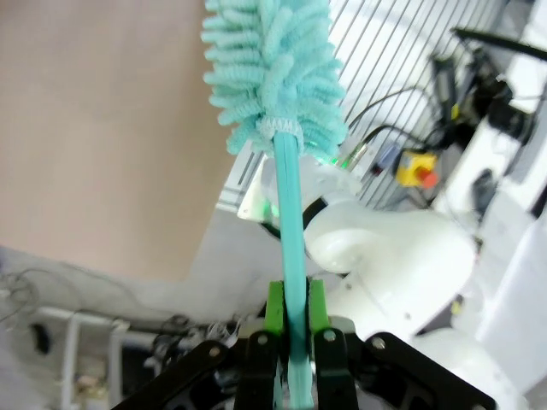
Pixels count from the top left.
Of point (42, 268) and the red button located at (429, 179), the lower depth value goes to the red button located at (429, 179).
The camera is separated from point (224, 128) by 39.1 cm.
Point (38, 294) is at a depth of 140.8 cm.
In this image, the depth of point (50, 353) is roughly 167.1 cm.
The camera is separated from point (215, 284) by 172.2 cm.
